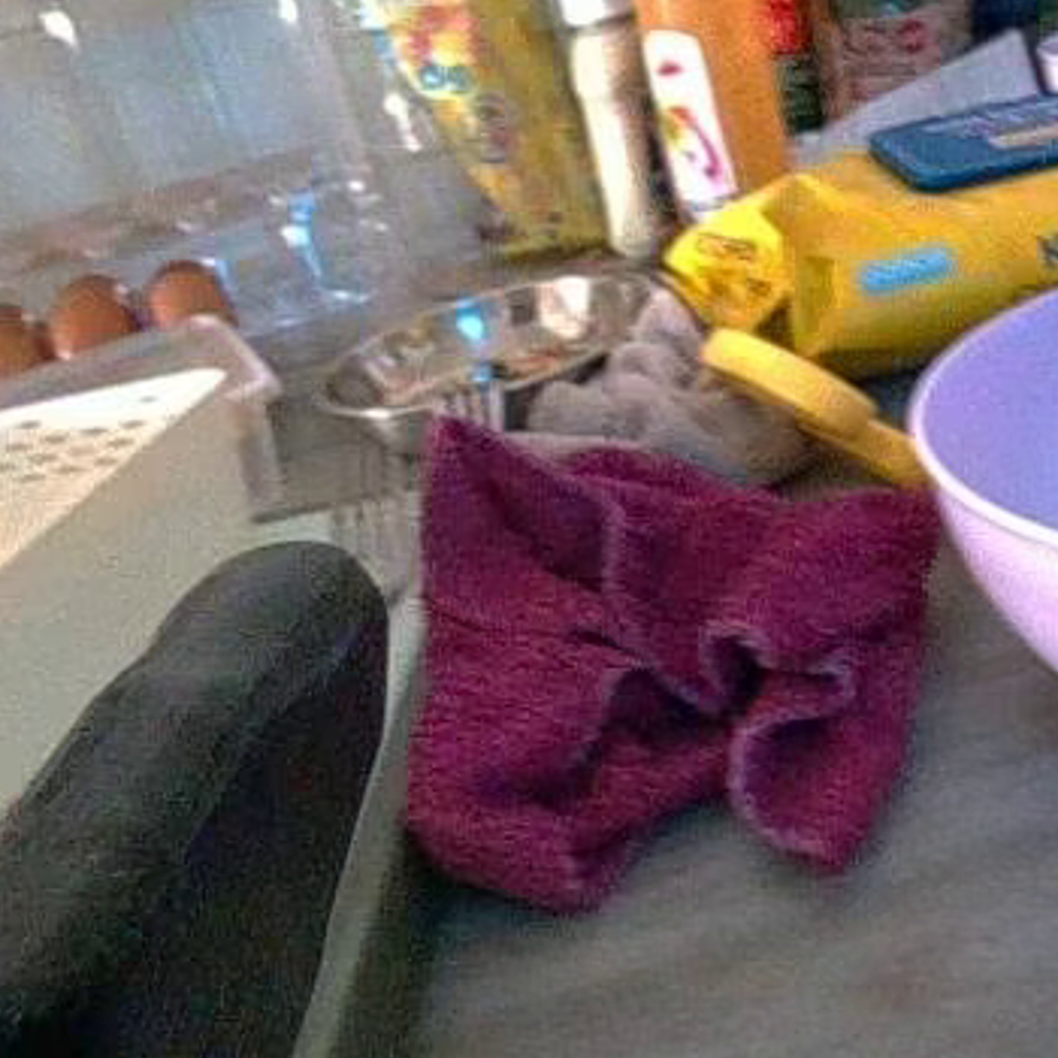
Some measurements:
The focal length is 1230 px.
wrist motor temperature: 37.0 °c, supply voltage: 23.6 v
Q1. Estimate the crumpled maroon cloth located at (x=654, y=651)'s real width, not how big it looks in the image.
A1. Measured across, the crumpled maroon cloth located at (x=654, y=651) comes to 100 mm.

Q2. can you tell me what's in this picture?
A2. it's a blurry view of a cluttered counter with a crumpled maroon cloth in the middle, a purple bowl on the right, some eggs on the left, and a yellow packet and other containers behind.

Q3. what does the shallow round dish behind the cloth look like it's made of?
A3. it looks like it's made of shiny metal.

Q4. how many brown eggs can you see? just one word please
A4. three

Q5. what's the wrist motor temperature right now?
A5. the wrist motor is at 37.0 °c.

